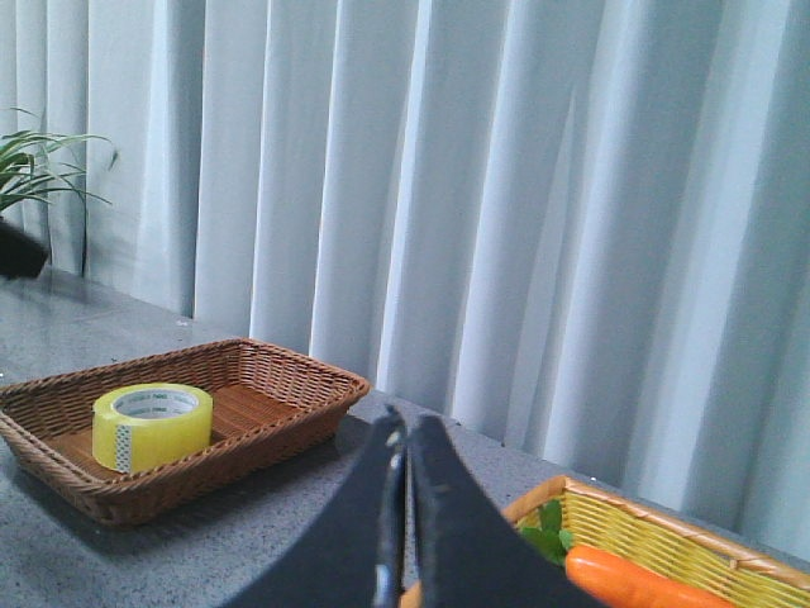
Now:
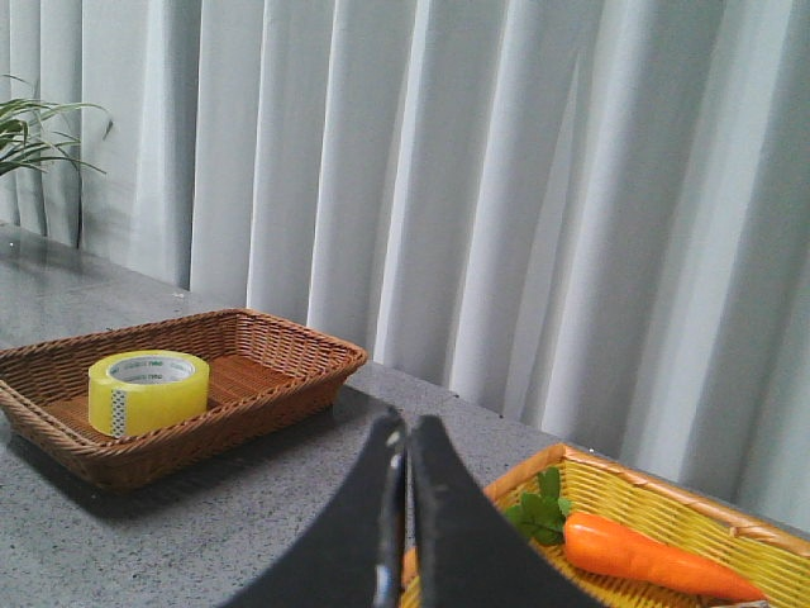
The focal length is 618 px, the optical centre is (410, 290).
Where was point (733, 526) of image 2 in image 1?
[733, 558]
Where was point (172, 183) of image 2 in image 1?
[176, 212]
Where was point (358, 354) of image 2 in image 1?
[360, 384]
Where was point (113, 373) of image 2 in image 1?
[117, 407]
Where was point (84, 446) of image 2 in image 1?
[88, 483]
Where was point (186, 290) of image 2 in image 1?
[190, 318]
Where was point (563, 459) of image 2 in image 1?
[564, 490]
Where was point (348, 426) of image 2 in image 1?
[350, 456]
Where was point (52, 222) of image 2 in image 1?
[57, 251]
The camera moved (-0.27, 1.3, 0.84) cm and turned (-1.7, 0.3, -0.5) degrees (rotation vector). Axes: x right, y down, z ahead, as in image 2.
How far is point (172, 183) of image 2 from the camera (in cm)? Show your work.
In image 1: (176, 212)
Lens distortion: small
Corrected for the turn = (176, 212) rotated by (1.7, -0.3, 0.5) degrees = (172, 191)
Parallax in y = 191 − 183 = 8 px, too small to triangulate
Estimated depth ≈ 106.2 cm
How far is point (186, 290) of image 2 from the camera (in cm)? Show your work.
In image 1: (190, 318)
Lens distortion: small
Corrected for the turn = (190, 318) rotated by (1.7, -0.3, 0.5) degrees = (186, 298)
Parallax in y = 298 − 290 = 8 px, too small to triangulate
Estimated depth ≈ 112.8 cm
